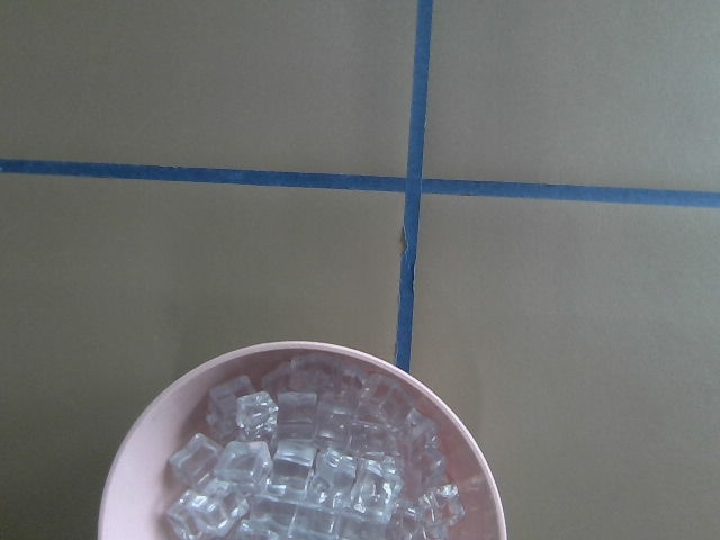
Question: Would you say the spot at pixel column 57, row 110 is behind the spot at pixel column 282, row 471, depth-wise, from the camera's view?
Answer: yes

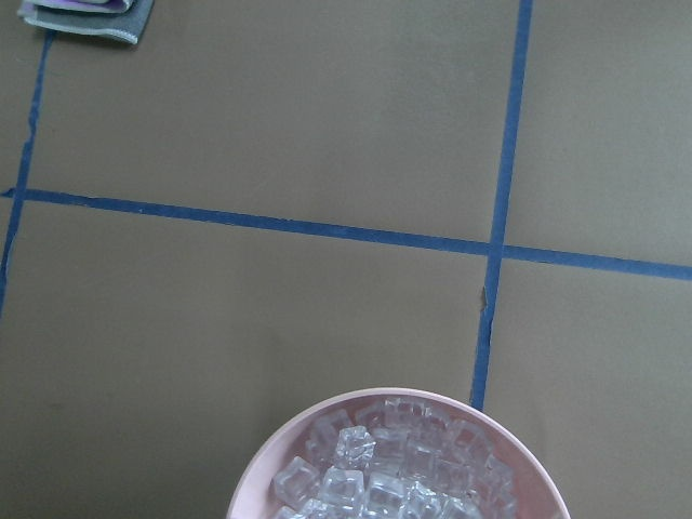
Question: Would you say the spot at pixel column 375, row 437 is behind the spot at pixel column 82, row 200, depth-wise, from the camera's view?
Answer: no

